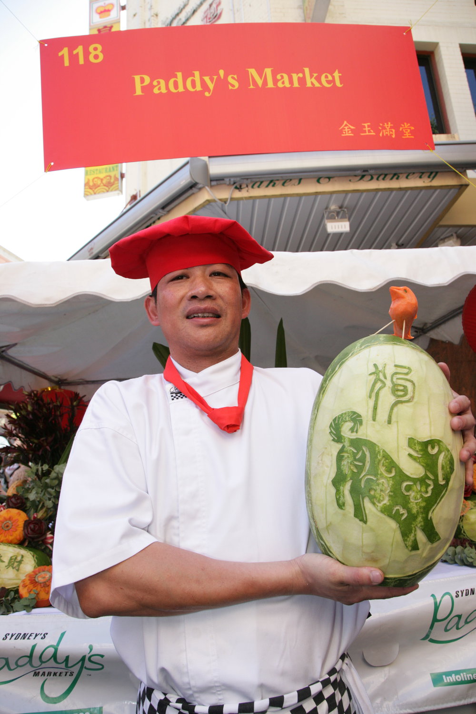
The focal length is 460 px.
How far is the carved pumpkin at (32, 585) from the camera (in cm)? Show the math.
Endpoints: (39, 566), (39, 607)
Physical span ≈ 20.0 cm
Span in pixels = 607 - 566 = 41 px
Distance from the camera = focal length × physical span / span in pixels = 460 × 20.0 / 41 = 224.4 cm
